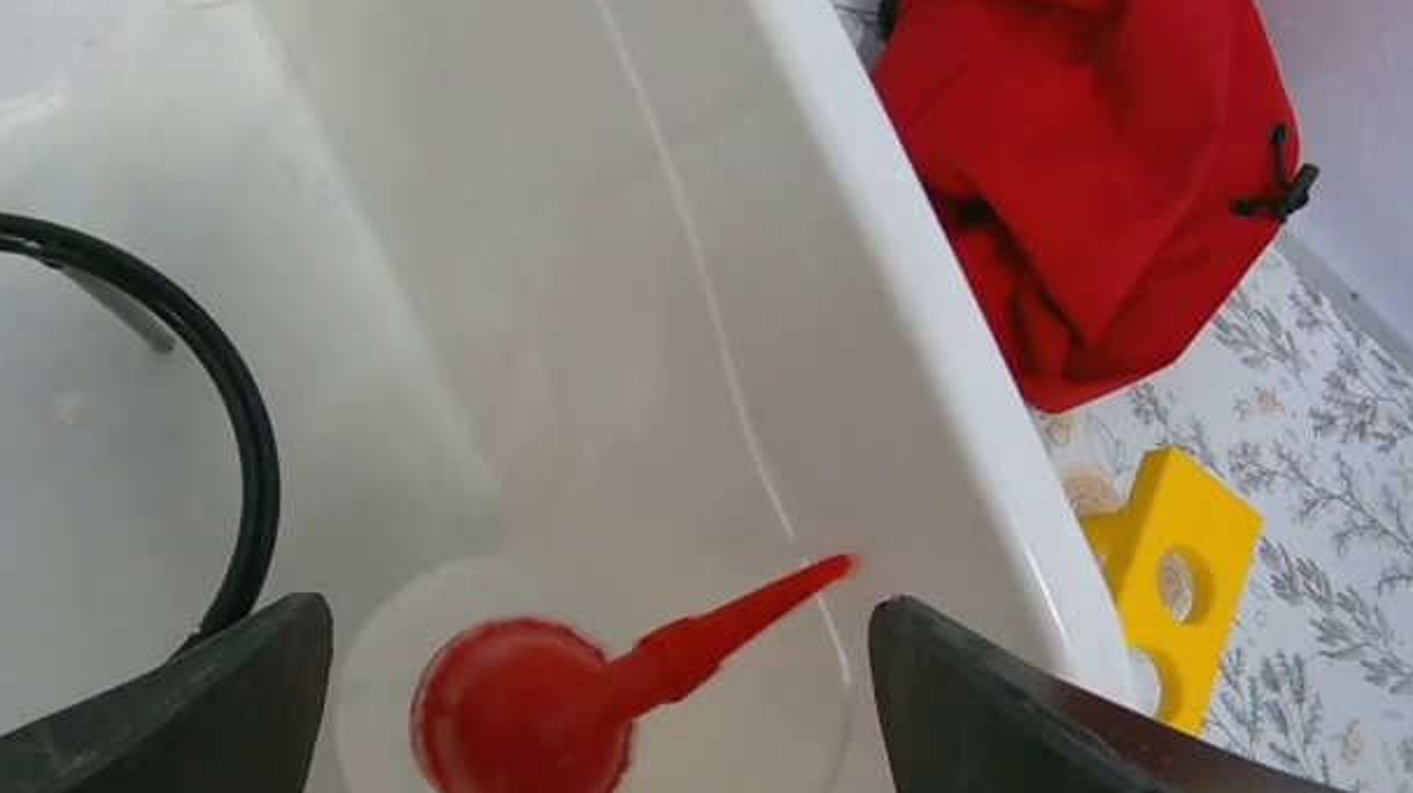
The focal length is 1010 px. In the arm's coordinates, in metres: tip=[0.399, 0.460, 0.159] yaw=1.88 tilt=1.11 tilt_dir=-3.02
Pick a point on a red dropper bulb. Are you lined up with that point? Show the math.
Red dropper bulb: pixel (530, 707)
Spot straight below the gripper: (569, 622)
Offset right in the picture ~ -0.007 m
Offset up in the picture ~ -0.013 m
Picture right, in the arm's axes = (cos(yaw), sin(yaw)) = (cos(1.88), sin(1.88)) = (-0.304, 0.953)
Picture up, in the arm's axes = (-sin(yaw), cos(yaw)) = (-0.953, -0.304)
Move = offset right * picture right + offset up * picture up = -0.007 * (-0.304, 0.953) + (-0.013) * (-0.953, -0.304) = (0.015, -0.003) m
New position = tip + move = (0.399, 0.460) + (0.015, -0.003) = (0.414, 0.457) m
Distance to move = sqrt(0.015**2 + (-0.003)**2) = 0.015 m
Lined up (within 0.02 m)? 0.015 < 0.02, so yes
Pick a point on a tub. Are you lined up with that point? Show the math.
Tub: pixel (495, 152)
Spot straight below the gripper: (569, 622)
Offset right in the picture ~ -0.004 m
Offset up in the picture ~ 0.104 m
Picture right, in the arm's axes = (cos(yaw), sin(yaw)) = (cos(1.88), sin(1.88)) = (-0.304, 0.953)
Picture up, in the arm's axes = (-sin(yaw), cos(yaw)) = (-0.953, -0.304)
Move = offset right * picture right + offset up * picture up = -0.004 * (-0.304, 0.953) + 0.104 * (-0.953, -0.304) = (-0.098, -0.035) m
New position = tip + move = (0.399, 0.460) + (-0.098, -0.035) = (0.301, 0.425) m
Distance to move = sqrt((-0.098)**2 + (-0.035)**2) = 0.104 m
Lined up (within 0.02 m)? 0.104 >= 0.02, so no
